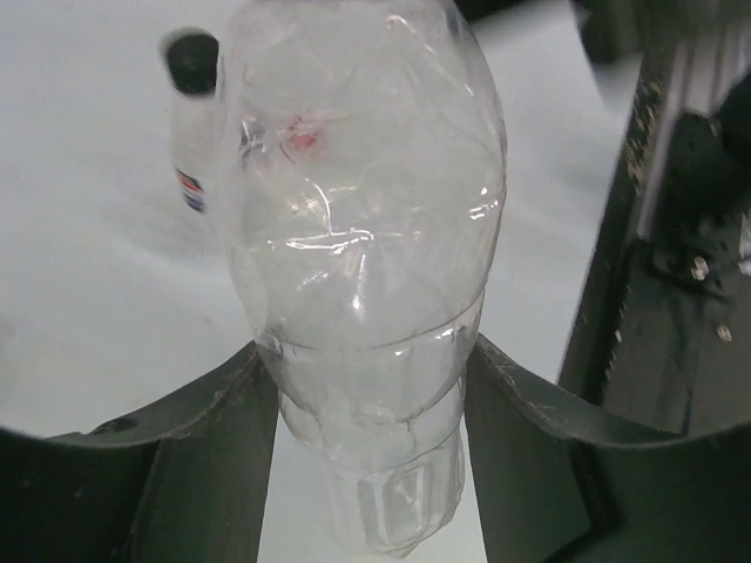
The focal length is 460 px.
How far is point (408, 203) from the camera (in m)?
0.106
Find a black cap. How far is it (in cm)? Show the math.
Position in the image: (191, 52)
Endpoints: (187, 94), (192, 31)
Size in the image = √((192 − 187)² + (94 − 31)²) = 63 px
True size ≈ 3.1 cm
Distance from the camera = focal length × true size / size in the image = 460 × 3.1 / 63 = 22.6 cm
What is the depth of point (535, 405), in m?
0.087
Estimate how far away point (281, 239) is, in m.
0.101
